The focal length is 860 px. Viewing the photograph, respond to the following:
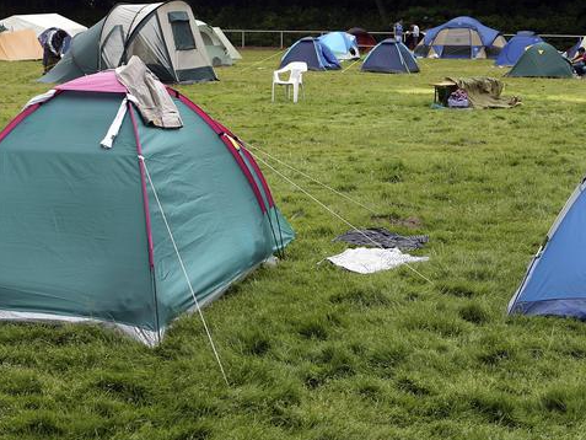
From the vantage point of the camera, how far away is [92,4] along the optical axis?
5492 cm

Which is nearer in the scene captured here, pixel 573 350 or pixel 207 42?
pixel 573 350

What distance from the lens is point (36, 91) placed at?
2002 cm

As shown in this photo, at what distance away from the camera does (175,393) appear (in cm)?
473

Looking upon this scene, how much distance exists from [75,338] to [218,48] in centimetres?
2349

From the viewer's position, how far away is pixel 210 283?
19.7ft

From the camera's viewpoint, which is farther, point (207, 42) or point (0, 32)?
point (0, 32)

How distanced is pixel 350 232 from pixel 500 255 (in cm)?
142

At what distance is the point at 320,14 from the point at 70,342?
1680 inches

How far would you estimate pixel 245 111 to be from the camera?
53.7 feet

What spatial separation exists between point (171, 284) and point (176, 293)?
66 millimetres

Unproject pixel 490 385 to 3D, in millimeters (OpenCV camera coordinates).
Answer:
(1102, 921, 4768)

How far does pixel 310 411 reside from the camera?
4.52 m

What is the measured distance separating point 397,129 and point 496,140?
1.87 meters

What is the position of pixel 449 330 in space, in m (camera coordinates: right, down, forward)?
(1.03, 0.72, 5.65)

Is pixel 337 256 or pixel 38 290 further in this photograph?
pixel 337 256

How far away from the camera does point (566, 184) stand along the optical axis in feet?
32.3

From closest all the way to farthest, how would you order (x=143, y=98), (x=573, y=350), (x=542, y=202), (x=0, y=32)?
1. (x=573, y=350)
2. (x=143, y=98)
3. (x=542, y=202)
4. (x=0, y=32)

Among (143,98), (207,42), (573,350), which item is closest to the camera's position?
(573,350)

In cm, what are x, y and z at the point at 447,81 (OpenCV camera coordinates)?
(315, -281, 1740)

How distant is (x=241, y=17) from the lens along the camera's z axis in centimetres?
4743

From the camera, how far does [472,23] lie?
1250 inches

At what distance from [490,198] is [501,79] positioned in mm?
14521
